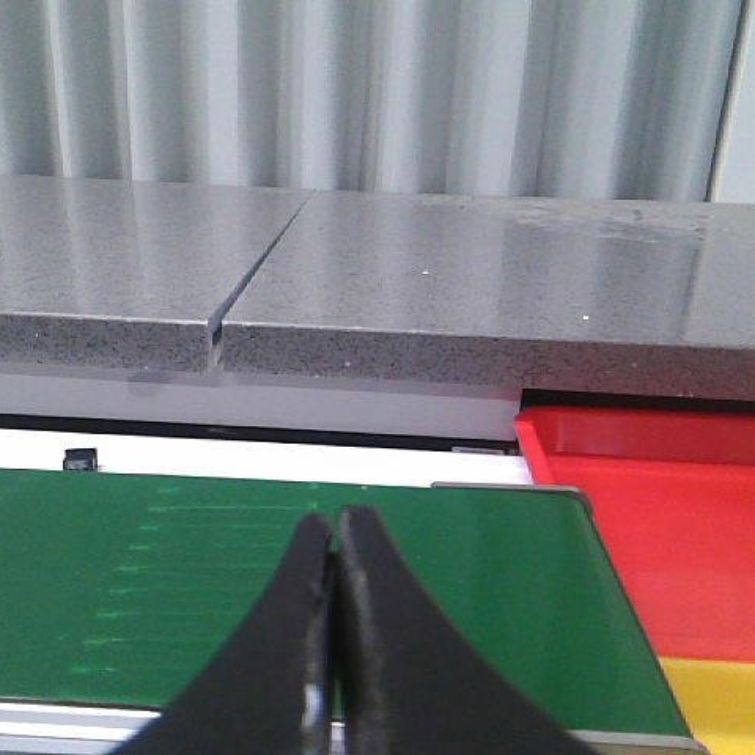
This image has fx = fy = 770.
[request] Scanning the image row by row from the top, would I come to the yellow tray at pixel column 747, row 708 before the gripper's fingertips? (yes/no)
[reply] no
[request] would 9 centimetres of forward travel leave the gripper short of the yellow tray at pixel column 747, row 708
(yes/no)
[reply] yes
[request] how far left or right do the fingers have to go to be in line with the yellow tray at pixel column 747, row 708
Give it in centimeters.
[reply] 17.3 centimetres right
